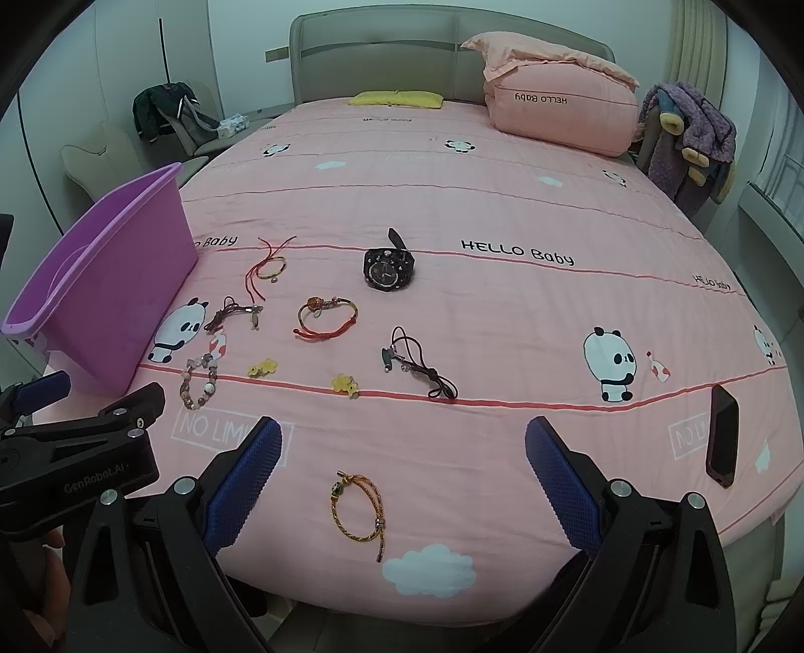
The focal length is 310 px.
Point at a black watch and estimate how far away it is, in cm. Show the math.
Position in the image: (386, 268)
Endpoints: (373, 248), (408, 283)
Span in pixels = √((408 - 373)² + (283 - 248)²) = 49 px
True span ≈ 6.3 cm
Distance = focal length × true span / span in pixels = 310 × 6.3 / 49 = 39.9 cm
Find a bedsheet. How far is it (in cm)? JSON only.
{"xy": [562, 291], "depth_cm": 40.8}
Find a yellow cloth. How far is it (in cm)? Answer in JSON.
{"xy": [395, 98], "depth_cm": 119.2}
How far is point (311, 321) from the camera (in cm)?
36.0
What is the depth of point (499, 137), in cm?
90.5
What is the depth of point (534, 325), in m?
0.365
